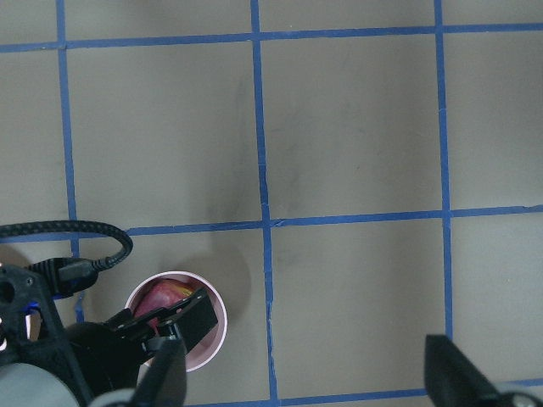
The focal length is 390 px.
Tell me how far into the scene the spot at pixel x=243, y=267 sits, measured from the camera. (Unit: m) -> Close to 0.51 meters.
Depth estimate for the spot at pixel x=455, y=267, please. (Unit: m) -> Looks like 0.52 meters.
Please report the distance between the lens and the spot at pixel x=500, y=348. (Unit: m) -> Roughly 0.53 meters from the viewpoint.
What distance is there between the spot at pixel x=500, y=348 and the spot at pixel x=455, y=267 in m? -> roughly 0.13 meters
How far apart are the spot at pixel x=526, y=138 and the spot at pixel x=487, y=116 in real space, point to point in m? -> I get 0.06 meters.
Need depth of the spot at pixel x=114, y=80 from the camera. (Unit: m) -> It's roughly 0.49 meters from the lens.
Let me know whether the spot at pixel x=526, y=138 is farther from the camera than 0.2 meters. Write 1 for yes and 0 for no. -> 1
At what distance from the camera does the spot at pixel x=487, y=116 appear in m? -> 0.51 meters or so.
